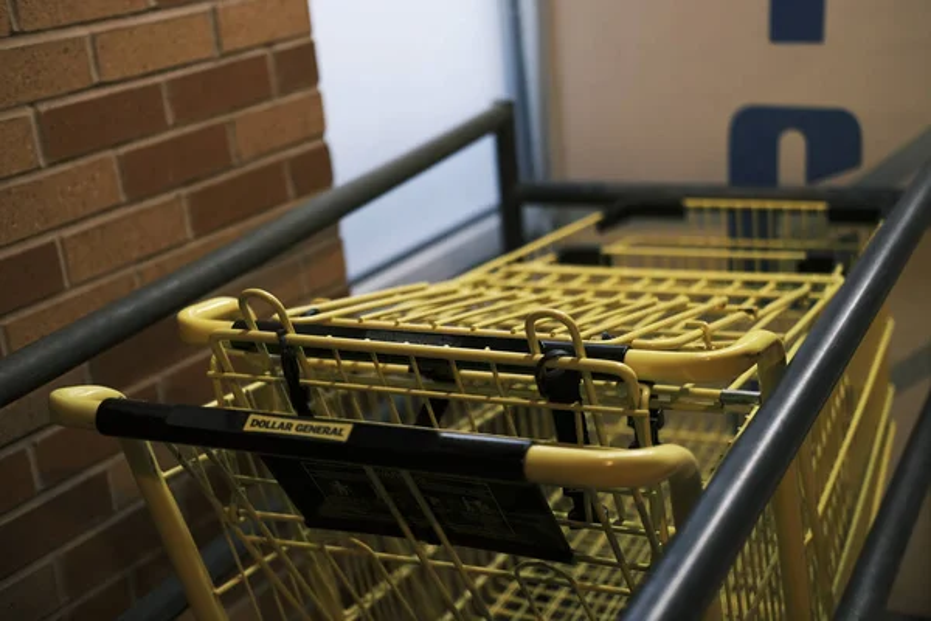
Input: How far off is the yellow plastic handle grip located at <207, 319> from whoever took this picture?
Output: 1.94 m
Input: How far off is the black plastic grip located at <320, 446> from whoever took this picture?
Output: 1.67 m
Input: How far off is the red brick located at <101, 120> from whoever took this picture?
Output: 2.20 m
Input: How far off is pixel <36, 50> from whoever took this picture?
Output: 2.10 m
Input: How far off is pixel <263, 204> from whoever took this picture?
Output: 2.45 m
Input: How far off is pixel <593, 30> from whoever took this picture?
Output: 2.88 m
Input: In three-dimensional space, how far apart are pixel <593, 30> and the red brick located at <101, 120>?
Output: 0.93 m
Input: Is pixel <317, 502> more distant from the camera than 3 m?
Output: Nope
